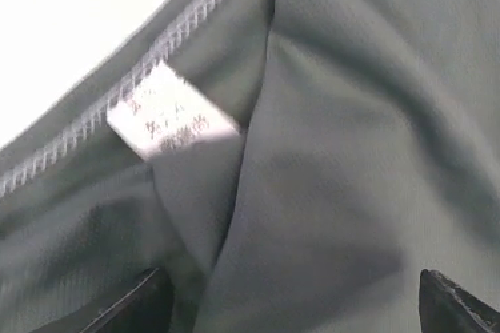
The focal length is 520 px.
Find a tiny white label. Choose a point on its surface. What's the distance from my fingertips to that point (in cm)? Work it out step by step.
Where the fingertips would meet: pixel (293, 280), depth ≈ 14.8 cm
Tiny white label: pixel (167, 116), depth ≈ 14.1 cm
Forward = object depth − fingertip depth = 14.1 − 14.8 = -0.7 cm
Right of the fingertips ≈ -3.4 cm
Down from the fingertips ≈ -4.6 cm
Straight-line distance = √(forward² + right² + down²) = √((-0.7)² + (-3.4)² + (-4.6)²) = 5.8 cm
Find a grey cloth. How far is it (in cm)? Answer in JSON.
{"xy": [454, 91], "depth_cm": 15.2}
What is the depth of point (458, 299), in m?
0.117
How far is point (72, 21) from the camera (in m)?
0.129
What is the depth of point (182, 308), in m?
0.154
